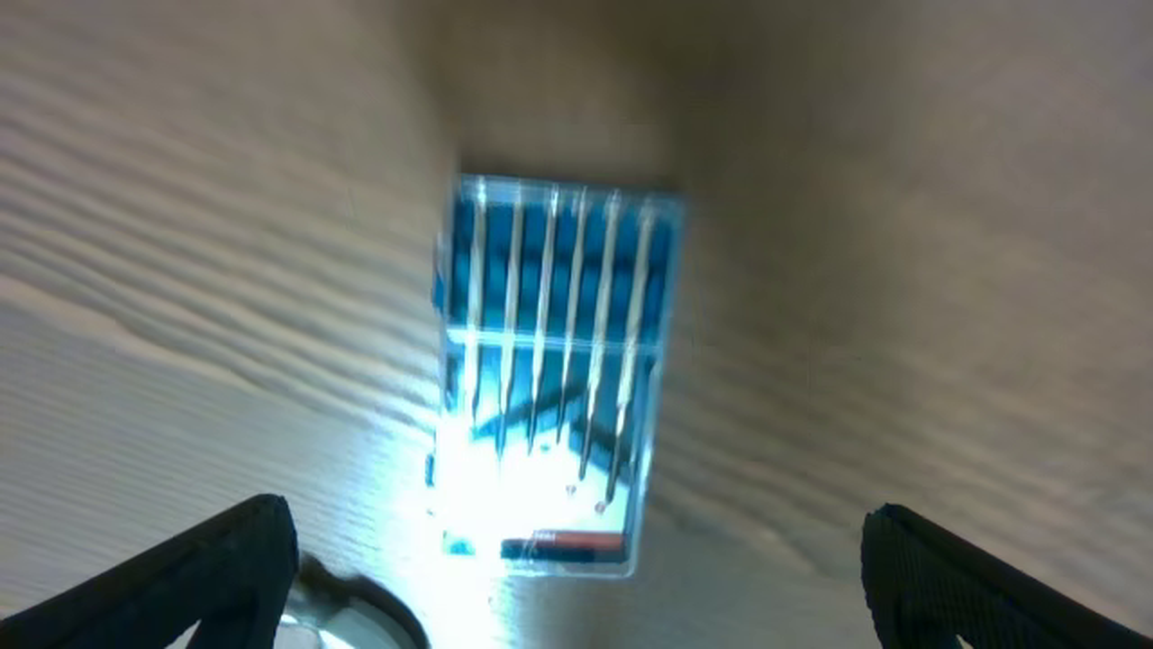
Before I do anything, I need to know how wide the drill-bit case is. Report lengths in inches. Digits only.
2.9
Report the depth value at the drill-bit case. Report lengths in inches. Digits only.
7.2
